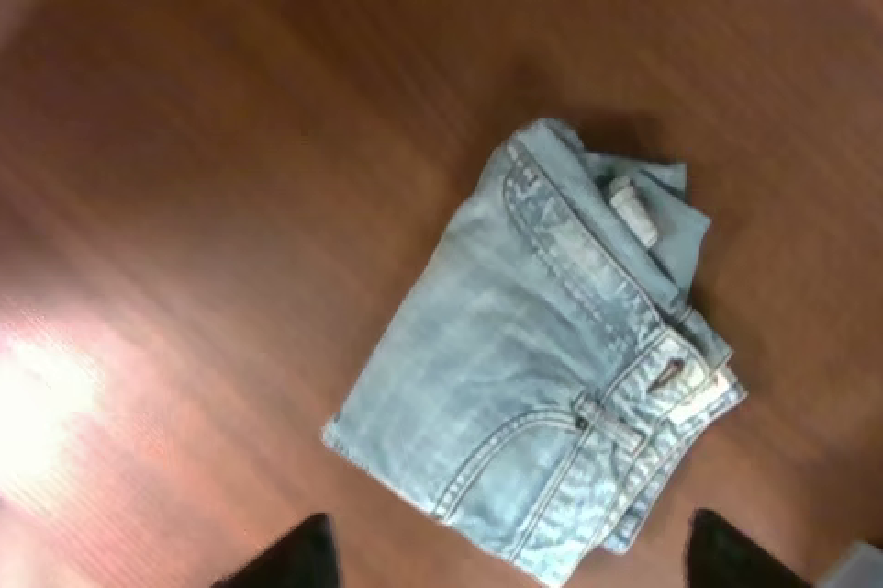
Q1. Along the gripper's pointing direction, how far is the fingertip plane from the garment at 546,384? Round it.
A1. The approach depth from the fingertips to the garment at 546,384 is about 0.25 meters.

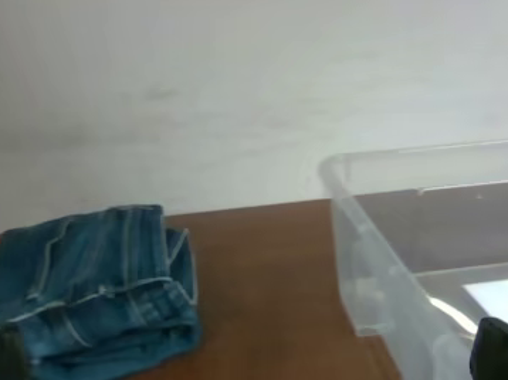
Q2. Along the gripper's pointing direction, how far is the fingertip plane from the garment at 85,278? Round it.
A2. The approach depth from the fingertips to the garment at 85,278 is about 0.25 meters.

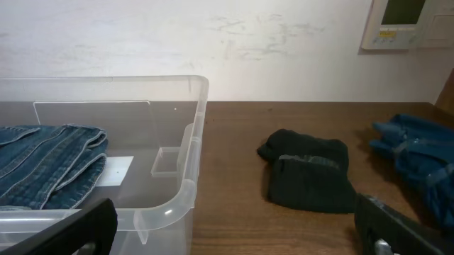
Q3. Along the gripper's pointing direction, how far is the fingertip plane from the black garment at 309,187? Round it.
A3. The approach depth from the fingertips to the black garment at 309,187 is about 0.17 meters.

